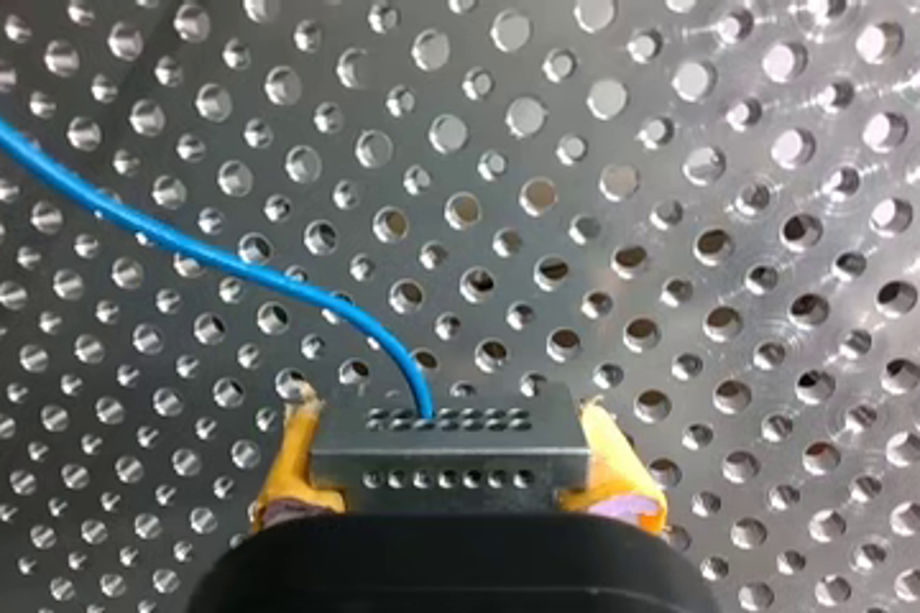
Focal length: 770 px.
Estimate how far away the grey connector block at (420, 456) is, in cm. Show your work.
True size ≈ 3.9 cm
Edges: (312, 466), (585, 443)
Apparent size = sqrt((585 - 312)^2 + (466 - 443)^2) = 274 px
Distance from the camera = focal length * true size / apparent size = 770 * 3.9 / 274 = 11.0 cm
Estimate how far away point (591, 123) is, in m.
0.189
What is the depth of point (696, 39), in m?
0.180
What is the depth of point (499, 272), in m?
0.204
